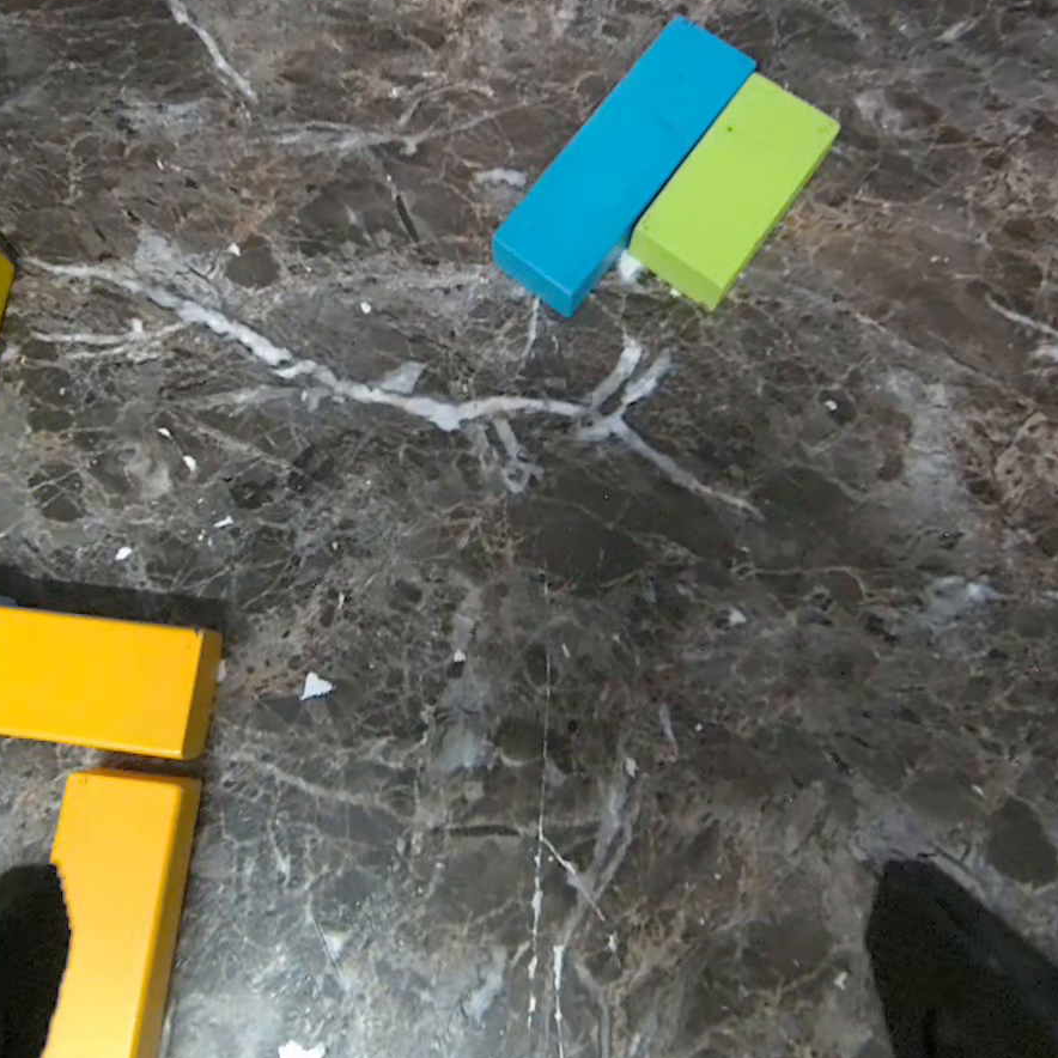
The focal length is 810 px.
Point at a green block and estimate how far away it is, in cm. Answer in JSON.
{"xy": [735, 187], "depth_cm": 22.9}
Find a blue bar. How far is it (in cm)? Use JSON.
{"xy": [624, 165], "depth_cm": 23.4}
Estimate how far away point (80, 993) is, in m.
0.183
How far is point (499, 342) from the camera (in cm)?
23.6
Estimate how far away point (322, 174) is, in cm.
25.6
